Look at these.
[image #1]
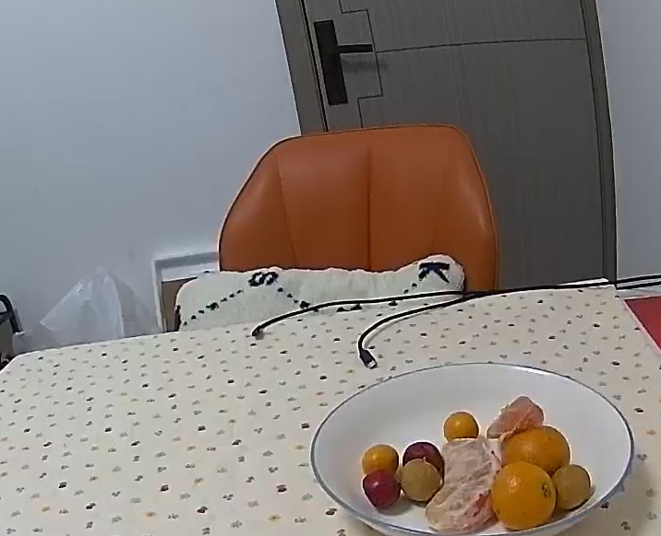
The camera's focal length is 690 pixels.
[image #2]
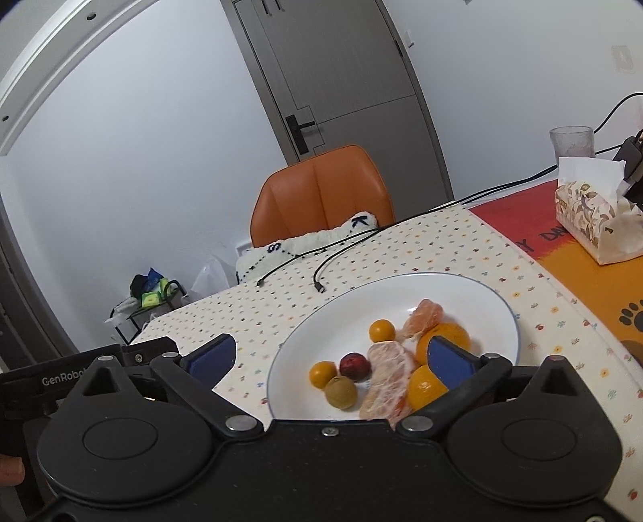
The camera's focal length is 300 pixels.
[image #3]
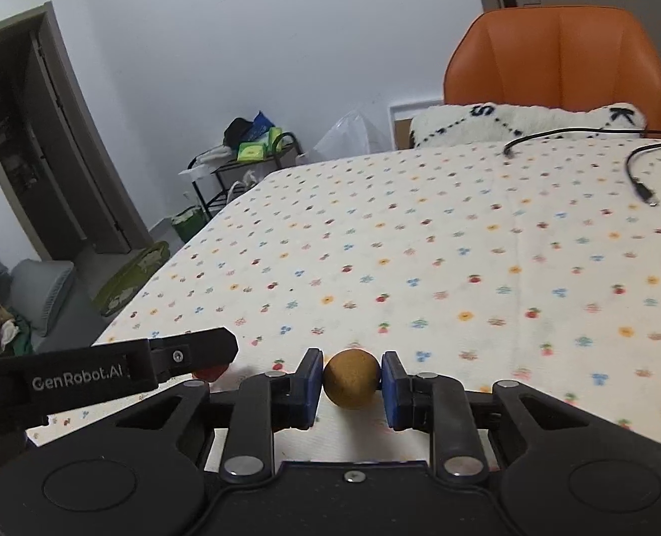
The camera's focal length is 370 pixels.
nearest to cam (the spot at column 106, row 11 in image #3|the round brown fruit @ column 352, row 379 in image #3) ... round brown fruit @ column 352, row 379 in image #3
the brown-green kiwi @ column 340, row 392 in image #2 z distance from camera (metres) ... 0.2
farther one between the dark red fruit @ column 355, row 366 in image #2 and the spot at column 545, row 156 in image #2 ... spot at column 545, row 156 in image #2
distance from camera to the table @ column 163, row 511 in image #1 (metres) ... 0.4
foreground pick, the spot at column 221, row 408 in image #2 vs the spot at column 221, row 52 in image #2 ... spot at column 221, row 408 in image #2
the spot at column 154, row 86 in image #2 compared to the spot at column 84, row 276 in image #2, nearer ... spot at column 154, row 86 in image #2
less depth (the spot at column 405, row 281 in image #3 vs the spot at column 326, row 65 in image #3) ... spot at column 405, row 281 in image #3
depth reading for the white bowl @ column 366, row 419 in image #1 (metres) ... 0.5
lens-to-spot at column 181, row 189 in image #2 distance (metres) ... 1.6
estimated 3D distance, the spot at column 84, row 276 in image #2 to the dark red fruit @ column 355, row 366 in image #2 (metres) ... 2.5
